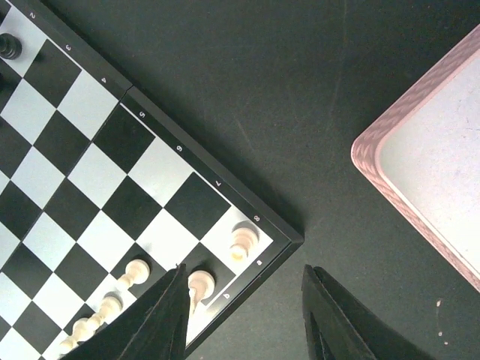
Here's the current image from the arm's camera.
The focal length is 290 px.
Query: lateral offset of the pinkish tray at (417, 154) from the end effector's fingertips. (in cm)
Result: 9.9 centimeters right.
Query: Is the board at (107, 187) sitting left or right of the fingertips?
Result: Left.
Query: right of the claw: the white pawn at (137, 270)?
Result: Nope.
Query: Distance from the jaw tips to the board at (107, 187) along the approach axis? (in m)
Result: 0.095 meters.
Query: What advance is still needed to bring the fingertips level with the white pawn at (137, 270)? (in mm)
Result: 71 millimeters.
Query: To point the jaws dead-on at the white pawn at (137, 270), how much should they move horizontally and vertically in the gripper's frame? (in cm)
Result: 6.8 centimeters left / 6.2 centimeters down.
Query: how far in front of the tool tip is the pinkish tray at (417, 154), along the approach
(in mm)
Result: 87 millimeters.
